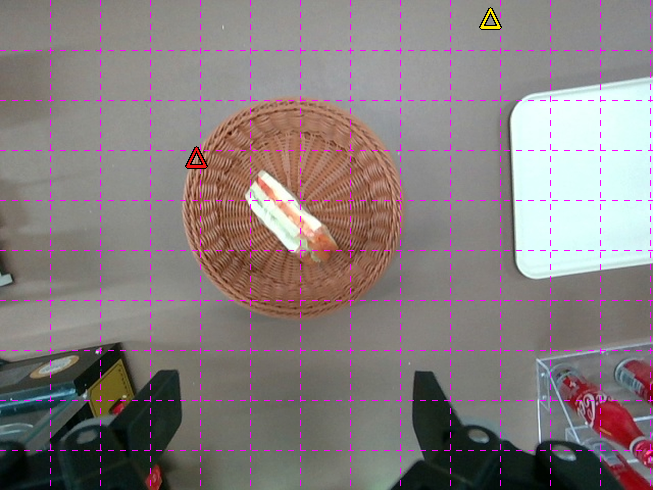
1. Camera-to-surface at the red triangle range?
About 51.0 cm.
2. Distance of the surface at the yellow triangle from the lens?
About 52.7 cm.
